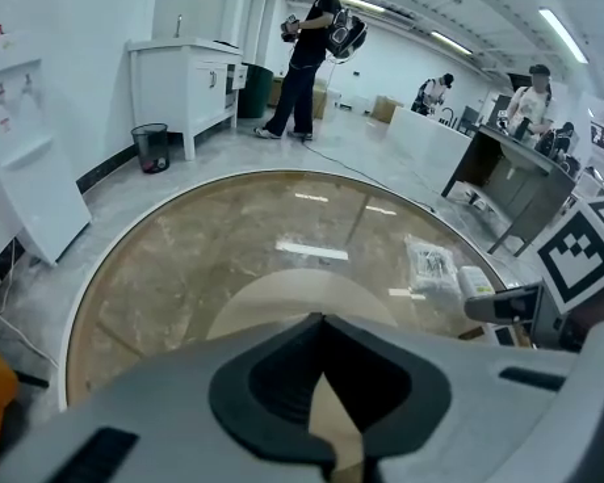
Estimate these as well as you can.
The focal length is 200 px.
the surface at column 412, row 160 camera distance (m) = 2.27
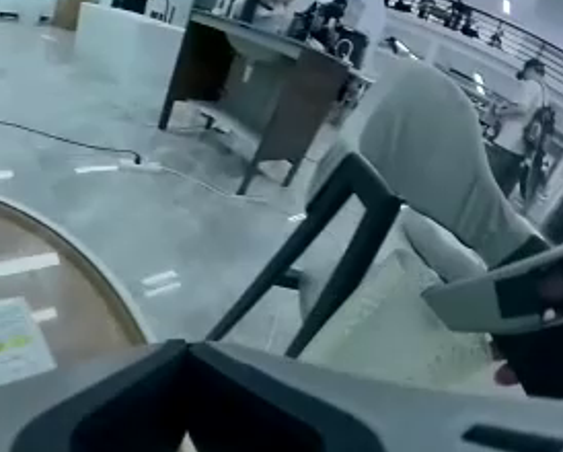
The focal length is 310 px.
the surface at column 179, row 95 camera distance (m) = 1.71
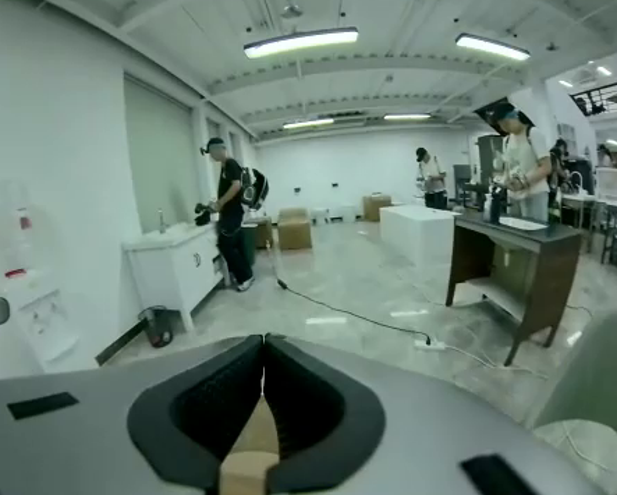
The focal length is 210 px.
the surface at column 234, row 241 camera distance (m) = 2.21
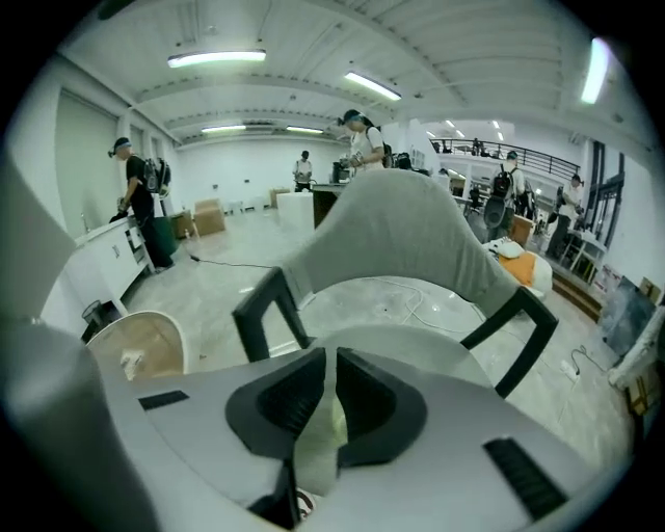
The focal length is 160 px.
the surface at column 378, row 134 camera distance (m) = 1.32
